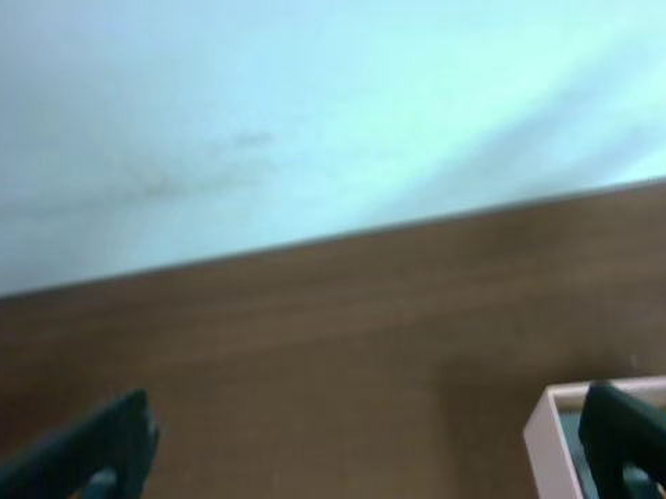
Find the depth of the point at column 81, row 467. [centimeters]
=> approximately 7.6 centimeters
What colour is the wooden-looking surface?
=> The wooden-looking surface is brown.
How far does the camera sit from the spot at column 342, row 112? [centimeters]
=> approximately 47.3 centimeters
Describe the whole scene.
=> A blurry view shows a wooden-looking surface with a pale bluish area beyond it. Two dark gripper fingers reach in from the bottom corners. Part of an open, light pink box-like object is visible at the lower right.
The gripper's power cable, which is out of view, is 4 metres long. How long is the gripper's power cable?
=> The gripper's power cable is 4 metres long.
